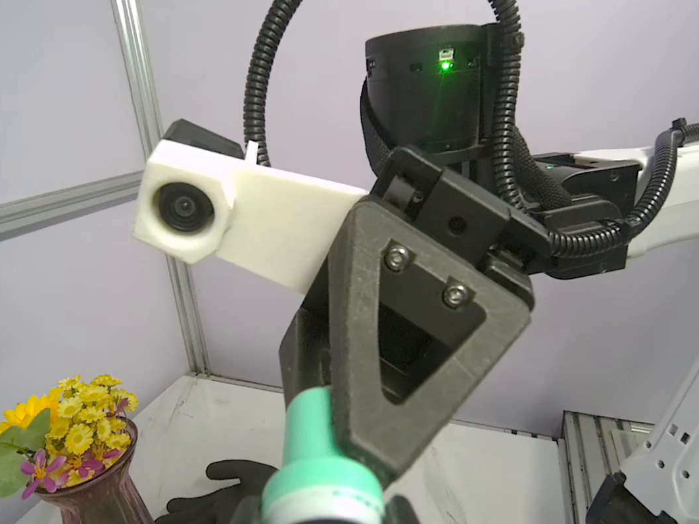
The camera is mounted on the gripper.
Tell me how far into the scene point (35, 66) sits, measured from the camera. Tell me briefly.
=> It's 62.1 cm away.
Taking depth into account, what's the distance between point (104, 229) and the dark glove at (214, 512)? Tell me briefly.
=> Estimated: 47.7 cm.
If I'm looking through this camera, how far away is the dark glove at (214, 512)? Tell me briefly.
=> I'd estimate 56.6 cm.
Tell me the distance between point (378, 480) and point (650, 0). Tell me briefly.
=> Around 65.7 cm, point to point.
